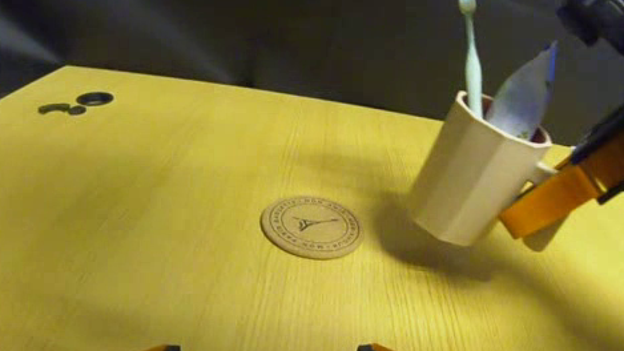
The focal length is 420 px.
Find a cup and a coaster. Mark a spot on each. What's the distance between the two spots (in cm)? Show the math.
Cup: pixel (474, 176), depth ≈ 26.2 cm
Coaster: pixel (312, 226), depth ≈ 36.1 cm
Difference in the image plane ≈ 11.4 cm
Depth difference = 36.1 - 26.2 = 9.9 cm
Distance = sqrt(difference in the image plane^2 + depth difference^2) = sqrt(11.4^2 + 9.9^2) = 15.1 cm
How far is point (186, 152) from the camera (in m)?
0.460
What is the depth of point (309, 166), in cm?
46.5
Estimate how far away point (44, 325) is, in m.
0.221
